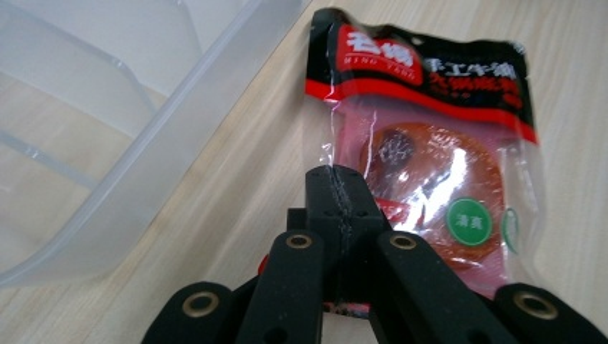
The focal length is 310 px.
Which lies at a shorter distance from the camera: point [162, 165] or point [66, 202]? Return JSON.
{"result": "point [162, 165]"}

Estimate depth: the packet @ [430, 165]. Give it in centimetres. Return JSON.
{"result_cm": 11.8}

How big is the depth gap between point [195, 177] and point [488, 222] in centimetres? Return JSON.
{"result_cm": 2.4}

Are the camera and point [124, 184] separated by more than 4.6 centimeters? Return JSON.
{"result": true}

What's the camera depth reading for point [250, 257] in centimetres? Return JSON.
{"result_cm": 12.4}

